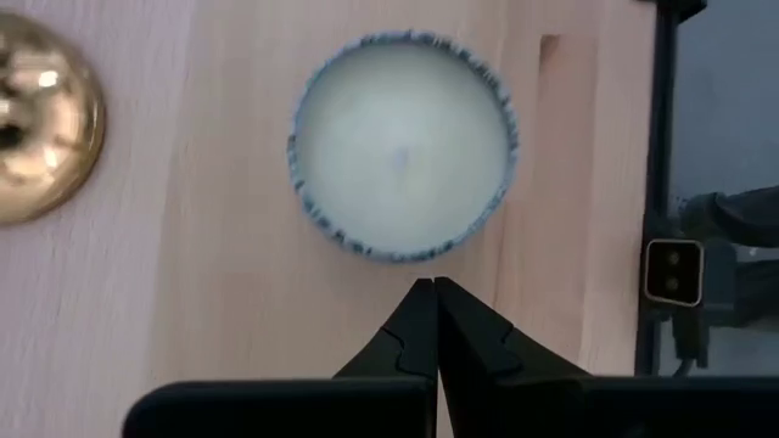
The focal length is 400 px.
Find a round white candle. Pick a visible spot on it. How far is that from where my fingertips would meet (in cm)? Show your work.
Where the fingertips would meet: pixel (429, 291), depth ≈ 11.0 cm
Round white candle: pixel (402, 145), depth ≈ 10.7 cm
Forward = object depth − fingertip depth = 10.7 − 11.0 = -0.3 cm
Right of the fingertips ≈ -0.7 cm
Down from the fingertips ≈ -4.0 cm
Straight-line distance = √(forward² + right² + down²) = √((-0.3)² + (-0.7)² + (-4.0)²) = 4.1 cm
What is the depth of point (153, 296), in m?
0.13
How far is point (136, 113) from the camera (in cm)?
13.2
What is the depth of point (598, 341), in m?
0.30
